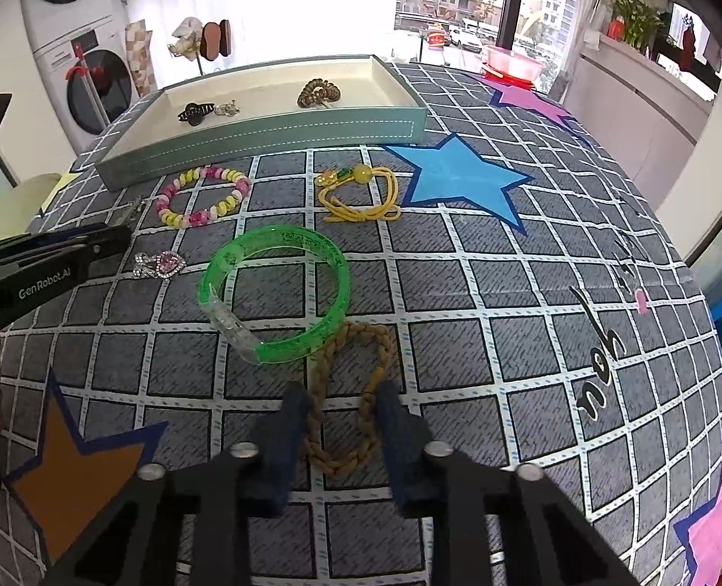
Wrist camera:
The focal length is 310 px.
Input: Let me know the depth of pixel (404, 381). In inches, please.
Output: 5.2 in
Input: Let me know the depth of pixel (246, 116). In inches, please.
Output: 10.5 in
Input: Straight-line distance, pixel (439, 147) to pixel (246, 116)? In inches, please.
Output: 7.6 in
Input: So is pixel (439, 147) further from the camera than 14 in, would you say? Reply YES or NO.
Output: NO
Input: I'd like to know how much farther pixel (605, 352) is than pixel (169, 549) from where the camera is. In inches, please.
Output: 4.0 in
